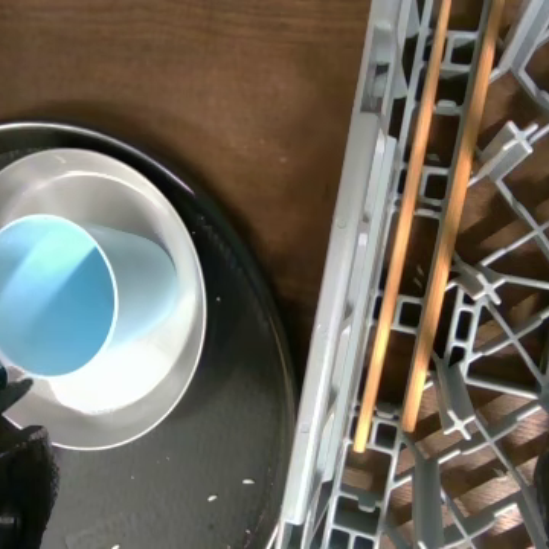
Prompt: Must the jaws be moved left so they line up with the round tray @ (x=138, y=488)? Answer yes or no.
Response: yes

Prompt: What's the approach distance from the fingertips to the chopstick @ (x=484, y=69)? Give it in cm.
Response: 18.4 cm

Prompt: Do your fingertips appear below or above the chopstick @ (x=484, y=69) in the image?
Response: below

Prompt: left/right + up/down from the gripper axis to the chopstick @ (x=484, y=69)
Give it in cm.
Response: right by 9.2 cm and up by 6.2 cm

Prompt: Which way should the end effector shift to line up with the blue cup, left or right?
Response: left

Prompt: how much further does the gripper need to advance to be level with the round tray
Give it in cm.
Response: 16.4 cm

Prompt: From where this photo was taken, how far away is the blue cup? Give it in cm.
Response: 27.5 cm

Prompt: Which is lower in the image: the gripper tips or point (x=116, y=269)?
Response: the gripper tips

